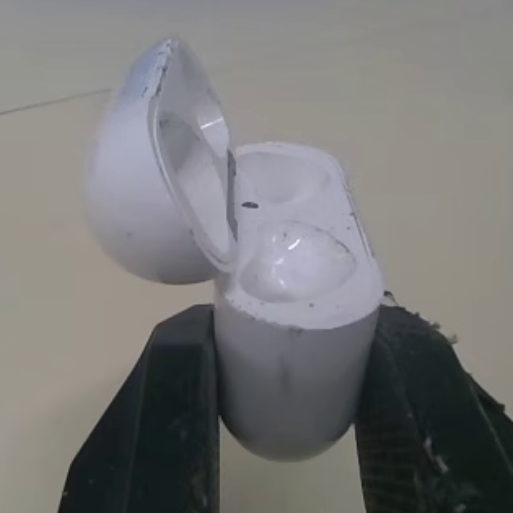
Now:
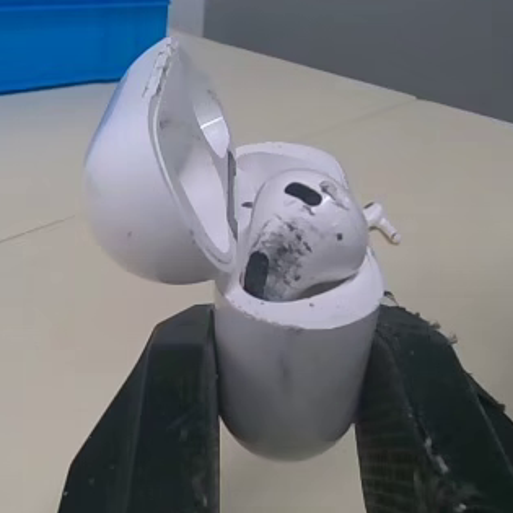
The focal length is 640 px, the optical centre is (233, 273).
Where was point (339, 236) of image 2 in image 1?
moved
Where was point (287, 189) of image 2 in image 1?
moved
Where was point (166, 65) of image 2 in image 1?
on the gripper
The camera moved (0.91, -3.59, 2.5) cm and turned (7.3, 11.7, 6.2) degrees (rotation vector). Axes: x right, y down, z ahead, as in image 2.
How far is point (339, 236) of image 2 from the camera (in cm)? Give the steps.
Match in image 1: it moved, so can't triangulate
Depth by eye ≈ 7.2 cm
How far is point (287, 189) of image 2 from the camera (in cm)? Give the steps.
Match in image 1: it moved, so can't triangulate
Depth by eye ≈ 7.4 cm
